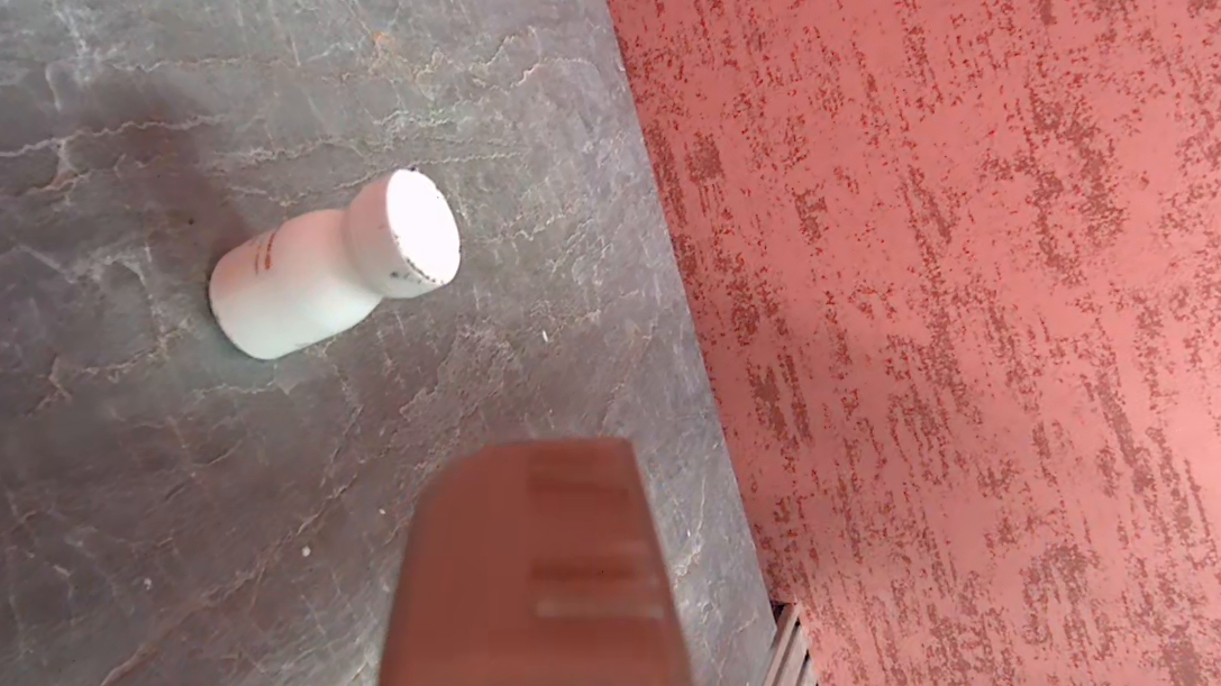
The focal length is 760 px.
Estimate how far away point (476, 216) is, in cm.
38.3
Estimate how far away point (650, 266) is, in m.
0.59
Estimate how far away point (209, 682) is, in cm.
20.2
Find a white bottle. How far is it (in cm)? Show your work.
Pixel: (303, 280)
Edge pixels: (218, 321), (450, 213)
Apparent size = sqrt((450 - 218)**2 + (321 - 213)**2) = 256 px
Physical size ~ 7.7 cm
Distance from the camera = focal length * physical size / apparent size = 760 * 7.7 / 256 = 22.9 cm
